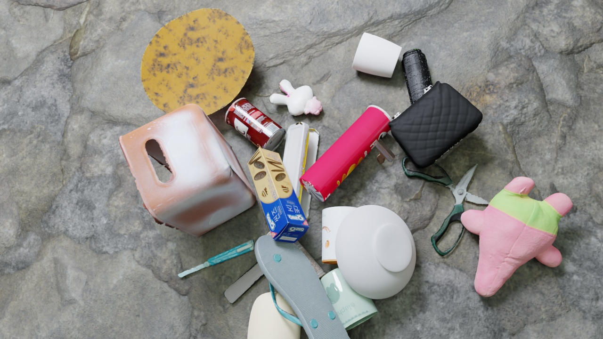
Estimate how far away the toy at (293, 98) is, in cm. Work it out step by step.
Endpoints: (279, 84), (322, 110)
Actual span ≈ 11.3 cm
Span in the image = sqrt((322 - 279)^2 + (110 - 84)^2) = 50 px
Focal length ≈ 430 px
Distance from the camera = focal length * actual span / span in the image = 430 * 11.3 / 50 = 97.2 cm
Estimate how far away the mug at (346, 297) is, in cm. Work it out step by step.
Endpoints: (333, 269), (363, 322)
Actual span ≈ 11.7 cm
Span in the image = sqrt((363 - 333)^2 + (322 - 269)^2) = 61 px
Distance from the camera = focal length * actual span / span in the image = 430 * 11.7 / 61 = 82.5 cm
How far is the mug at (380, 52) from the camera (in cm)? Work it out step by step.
Endpoints: (356, 49), (396, 63)
Actual span ≈ 9.4 cm
Span in the image = sqrt((396 - 356)^2 + (63 - 49)^2) = 42 px
Distance from the camera = focal length * actual span / span in the image = 430 * 9.4 / 42 = 96.2 cm
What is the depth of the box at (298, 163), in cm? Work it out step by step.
Endpoints: (315, 129), (304, 214)
Actual span ≈ 18.4 cm
Span in the image = sqrt((315 - 304)^2 + (214 - 129)^2) = 86 px
Distance from the camera = focal length * actual span / span in the image = 430 * 18.4 / 86 = 92.0 cm
